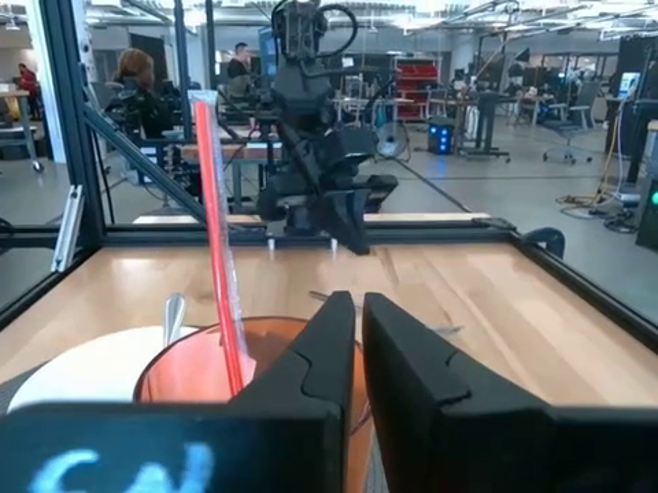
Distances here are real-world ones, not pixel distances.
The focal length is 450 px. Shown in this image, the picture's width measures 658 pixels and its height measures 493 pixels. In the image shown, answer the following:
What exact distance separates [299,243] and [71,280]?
0.37 m

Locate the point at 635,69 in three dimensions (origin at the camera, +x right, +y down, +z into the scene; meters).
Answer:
(2.475, -1.436, 3.642)

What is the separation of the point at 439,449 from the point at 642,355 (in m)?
0.54

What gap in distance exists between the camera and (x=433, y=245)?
0.82 meters

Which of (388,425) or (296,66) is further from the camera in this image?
(296,66)

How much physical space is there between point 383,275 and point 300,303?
0.515 feet

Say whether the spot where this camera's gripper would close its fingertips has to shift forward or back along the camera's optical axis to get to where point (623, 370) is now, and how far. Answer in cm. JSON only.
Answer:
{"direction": "forward", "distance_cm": 35.3}

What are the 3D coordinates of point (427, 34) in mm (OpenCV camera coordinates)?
(1006, -2186, 4586)

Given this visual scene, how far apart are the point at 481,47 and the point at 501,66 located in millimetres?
291

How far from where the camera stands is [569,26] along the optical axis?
4.61 metres

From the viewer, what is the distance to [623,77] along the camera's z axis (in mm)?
3706

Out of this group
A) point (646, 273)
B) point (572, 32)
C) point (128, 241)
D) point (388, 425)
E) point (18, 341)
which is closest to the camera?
point (388, 425)

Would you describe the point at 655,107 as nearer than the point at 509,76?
Yes

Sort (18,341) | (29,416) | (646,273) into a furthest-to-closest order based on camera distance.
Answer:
(646,273) > (18,341) > (29,416)

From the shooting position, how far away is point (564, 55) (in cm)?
463.5

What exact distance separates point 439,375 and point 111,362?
352 mm

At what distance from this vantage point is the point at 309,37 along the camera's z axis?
0.52m

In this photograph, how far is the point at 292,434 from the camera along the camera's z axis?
33 mm

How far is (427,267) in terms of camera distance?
0.72m

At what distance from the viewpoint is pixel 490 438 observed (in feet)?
0.16

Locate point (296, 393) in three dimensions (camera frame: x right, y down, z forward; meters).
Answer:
(-0.004, 0.020, 0.060)

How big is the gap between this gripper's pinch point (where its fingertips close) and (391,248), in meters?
0.70

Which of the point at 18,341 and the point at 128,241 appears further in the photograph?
the point at 128,241

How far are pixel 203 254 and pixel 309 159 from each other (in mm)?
329

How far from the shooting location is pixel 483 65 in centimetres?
465.9

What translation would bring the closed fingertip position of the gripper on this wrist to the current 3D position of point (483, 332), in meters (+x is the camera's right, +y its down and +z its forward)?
(0.175, 0.083, 0.421)

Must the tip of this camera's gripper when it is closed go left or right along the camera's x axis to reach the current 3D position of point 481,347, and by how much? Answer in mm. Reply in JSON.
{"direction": "right", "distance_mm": 163}
